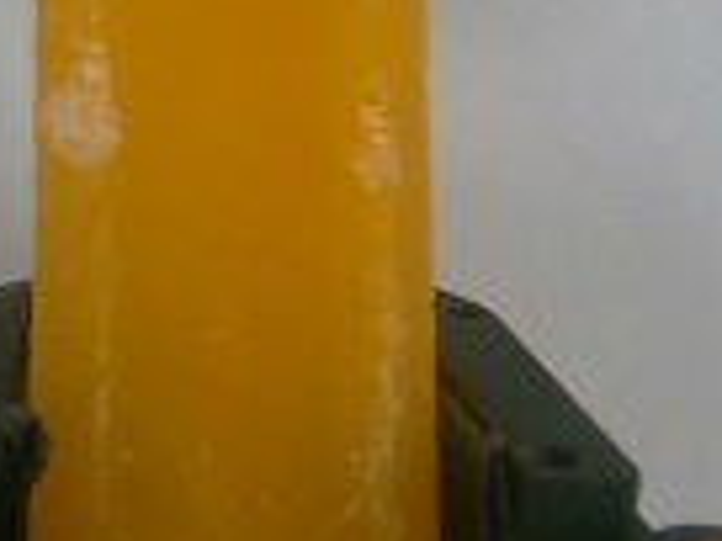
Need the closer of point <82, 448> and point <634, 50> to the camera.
point <82, 448>
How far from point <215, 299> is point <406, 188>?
0.6 inches
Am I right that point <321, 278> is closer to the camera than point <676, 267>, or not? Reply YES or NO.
YES
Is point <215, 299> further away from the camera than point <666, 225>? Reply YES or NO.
NO
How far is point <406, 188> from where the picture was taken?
3.4 inches
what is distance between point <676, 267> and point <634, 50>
1.7 inches
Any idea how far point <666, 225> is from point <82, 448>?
6.5 inches
